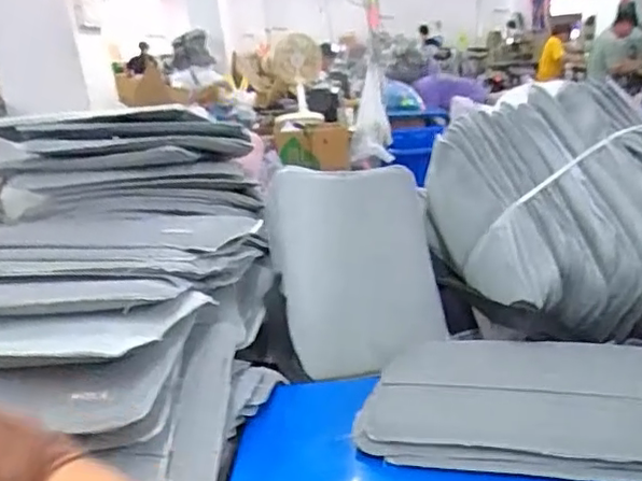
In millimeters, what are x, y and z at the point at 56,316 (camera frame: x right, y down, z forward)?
(-257, 76, 648)

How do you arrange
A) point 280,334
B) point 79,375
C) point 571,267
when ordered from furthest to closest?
1. point 280,334
2. point 571,267
3. point 79,375

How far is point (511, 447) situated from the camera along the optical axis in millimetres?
616

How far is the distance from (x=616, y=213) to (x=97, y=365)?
0.661m

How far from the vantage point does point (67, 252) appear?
0.771 metres

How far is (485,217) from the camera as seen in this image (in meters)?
0.969

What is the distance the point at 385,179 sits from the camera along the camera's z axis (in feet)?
3.618

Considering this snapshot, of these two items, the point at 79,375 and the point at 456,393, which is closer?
the point at 79,375

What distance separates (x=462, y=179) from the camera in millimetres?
1000

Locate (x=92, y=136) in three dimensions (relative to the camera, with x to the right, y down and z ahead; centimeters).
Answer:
(-36.8, -16.7, 109.6)

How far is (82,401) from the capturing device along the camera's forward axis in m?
0.580

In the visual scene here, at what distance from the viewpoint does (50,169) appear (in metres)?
1.115

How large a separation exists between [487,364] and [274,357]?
345 mm

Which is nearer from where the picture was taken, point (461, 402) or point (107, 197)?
point (461, 402)

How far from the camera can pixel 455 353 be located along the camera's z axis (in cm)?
81.1

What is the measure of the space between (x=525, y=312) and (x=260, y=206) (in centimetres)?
50.7

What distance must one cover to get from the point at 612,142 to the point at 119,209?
2.554ft

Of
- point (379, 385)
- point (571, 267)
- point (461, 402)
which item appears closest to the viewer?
point (461, 402)

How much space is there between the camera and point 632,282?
793 mm

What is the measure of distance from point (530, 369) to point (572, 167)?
1.020 ft

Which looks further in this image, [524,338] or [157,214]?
[157,214]

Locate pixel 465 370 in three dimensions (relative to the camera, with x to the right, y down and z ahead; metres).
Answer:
(0.175, 0.157, 0.747)

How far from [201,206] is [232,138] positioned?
0.124 meters
